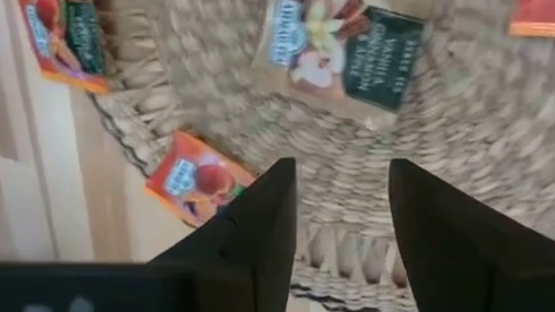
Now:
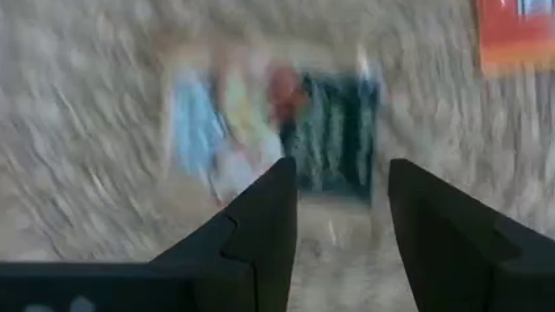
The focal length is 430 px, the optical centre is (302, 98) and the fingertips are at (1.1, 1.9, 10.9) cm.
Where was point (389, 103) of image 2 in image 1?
[431, 40]
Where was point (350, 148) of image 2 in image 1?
[393, 66]
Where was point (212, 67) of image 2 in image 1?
out of view
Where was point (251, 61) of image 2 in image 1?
out of view
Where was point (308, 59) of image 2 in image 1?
out of view
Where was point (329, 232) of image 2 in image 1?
[366, 121]
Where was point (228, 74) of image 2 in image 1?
out of view
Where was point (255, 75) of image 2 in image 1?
[333, 0]
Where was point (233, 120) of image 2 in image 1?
[312, 30]
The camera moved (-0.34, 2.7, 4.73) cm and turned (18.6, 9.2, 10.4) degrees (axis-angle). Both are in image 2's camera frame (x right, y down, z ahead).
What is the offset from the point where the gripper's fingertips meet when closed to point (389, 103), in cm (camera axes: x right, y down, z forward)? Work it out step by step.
Same point in image 1: (431, 40)
Lens distortion: small
With the camera's turn undone = (431, 40) rotated by (-18.6, -9.2, -10.4) degrees = (359, 164)
Shift in y = 164 − 103 = 61 px
Pixels from centre = 164 − 98 = 66 px
Depth = (focal length × move down − pixels from centre × move ahead) / shift = (430 × 2.7 − 66 × 4.73) / 61 = (1161 − 312.18) / 61 = 848.82 / 61 = 13.9 cm
Right of the camera = (x − centre x) × depth / focal length = (389 − 302) × 13.9 / 430 = 2.8 cm
Down from the camera = (y − centre y) × depth / focal length = (103 − 98) × 13.9 / 430 = 0.2 cm
Offset = (right, down, depth) − fingertips = (2.8, 0.2, 13.9) − (1.1, 1.9, 10.9) = (1.7, -1.7, 3.0) cm
Between the fingers? no
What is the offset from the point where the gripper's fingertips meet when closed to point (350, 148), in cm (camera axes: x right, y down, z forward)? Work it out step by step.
Same point in image 1: (393, 66)
Lens distortion: small
With the camera's turn undone = (393, 66) rotated by (-18.6, -9.2, -10.4) degrees = (329, 197)
Shift in y = 197 − 148 = 49 px
Pixels from centre = 197 − 98 = 99 px
Depth = (focal length × move down − pixels from centre × move ahead) / shift = (430 × 2.7 − 99 × 4.73) / 49 = (1161 − 468.27) / 49 = 692.73 / 49 = 14.1 cm
Right of the camera = (x − centre x) × depth / focal length = (350 − 302) × 14.1 / 430 = 1.6 cm
Down from the camera = (y − centre y) × depth / focal length = (148 − 98) × 14.1 / 430 = 1.6 cm
Offset = (right, down, depth) − fingertips = (1.6, 1.6, 14.1) − (1.1, 1.9, 10.9) = (0.5, -0.3, 3.2) cm
Between the fingers? no
